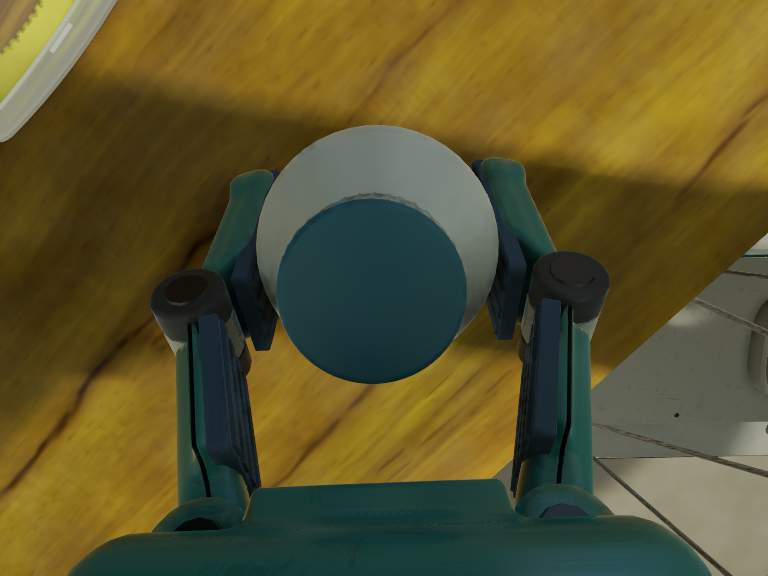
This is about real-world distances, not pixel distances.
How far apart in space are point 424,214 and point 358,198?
0.010 m

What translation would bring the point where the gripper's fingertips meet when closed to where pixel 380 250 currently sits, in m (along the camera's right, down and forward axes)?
(0.001, 0.011, -0.066)

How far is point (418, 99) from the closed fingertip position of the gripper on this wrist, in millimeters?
157

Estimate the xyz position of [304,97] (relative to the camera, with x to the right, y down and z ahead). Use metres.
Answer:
(-0.042, -0.100, 0.267)

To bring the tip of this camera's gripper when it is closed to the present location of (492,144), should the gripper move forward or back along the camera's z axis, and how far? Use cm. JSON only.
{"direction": "forward", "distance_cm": 13.7}

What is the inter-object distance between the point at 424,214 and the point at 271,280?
0.148 ft

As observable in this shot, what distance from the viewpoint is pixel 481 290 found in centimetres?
10.4

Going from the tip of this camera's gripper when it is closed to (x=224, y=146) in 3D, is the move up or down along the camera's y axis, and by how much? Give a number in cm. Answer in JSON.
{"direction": "up", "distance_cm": 6.0}

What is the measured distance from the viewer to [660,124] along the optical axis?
0.883 ft

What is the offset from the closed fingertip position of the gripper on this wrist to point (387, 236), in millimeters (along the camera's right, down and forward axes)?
(2, 9, -67)

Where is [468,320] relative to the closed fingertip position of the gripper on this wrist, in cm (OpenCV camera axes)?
(1.9, 2.3, -2.8)

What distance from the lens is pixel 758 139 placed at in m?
0.271

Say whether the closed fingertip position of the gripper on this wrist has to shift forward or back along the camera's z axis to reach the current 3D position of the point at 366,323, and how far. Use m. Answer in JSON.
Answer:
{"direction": "back", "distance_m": 0.064}

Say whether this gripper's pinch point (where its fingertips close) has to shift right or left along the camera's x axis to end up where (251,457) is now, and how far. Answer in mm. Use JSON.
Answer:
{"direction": "left", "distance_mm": 23}

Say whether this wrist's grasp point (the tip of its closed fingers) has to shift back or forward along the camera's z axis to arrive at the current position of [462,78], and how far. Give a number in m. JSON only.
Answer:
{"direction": "forward", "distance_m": 0.129}

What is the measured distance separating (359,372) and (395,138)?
0.158 ft

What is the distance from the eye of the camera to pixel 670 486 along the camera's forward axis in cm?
116.4

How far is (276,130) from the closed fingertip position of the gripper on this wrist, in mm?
162

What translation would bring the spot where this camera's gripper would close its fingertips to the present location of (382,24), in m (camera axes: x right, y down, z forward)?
(0.000, -0.119, 0.123)

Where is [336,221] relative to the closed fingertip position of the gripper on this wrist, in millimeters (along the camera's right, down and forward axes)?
(-5, 7, -67)
